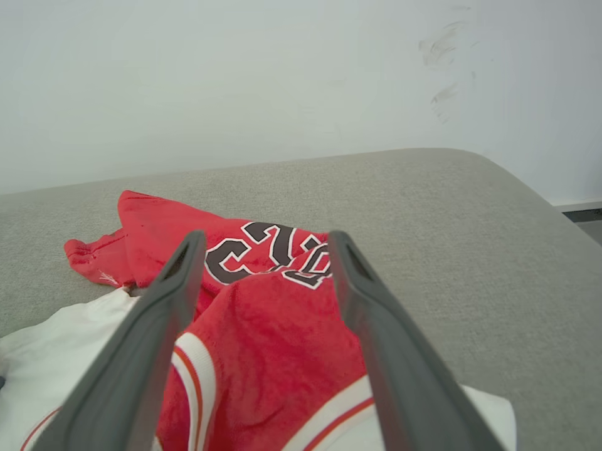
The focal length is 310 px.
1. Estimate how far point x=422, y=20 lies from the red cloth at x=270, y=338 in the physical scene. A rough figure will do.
About 572 mm.
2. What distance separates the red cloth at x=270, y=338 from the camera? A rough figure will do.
Its depth is about 188 mm.
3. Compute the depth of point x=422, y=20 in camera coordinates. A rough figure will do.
That's 521 mm.
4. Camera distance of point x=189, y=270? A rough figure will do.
That's 83 mm.
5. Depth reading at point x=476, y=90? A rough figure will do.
The camera is 602 mm from point x=476, y=90.
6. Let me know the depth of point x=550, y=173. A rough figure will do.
It's about 732 mm away.
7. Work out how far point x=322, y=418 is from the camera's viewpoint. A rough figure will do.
Roughly 184 mm.
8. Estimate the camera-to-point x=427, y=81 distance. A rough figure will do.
Estimated at 584 mm.
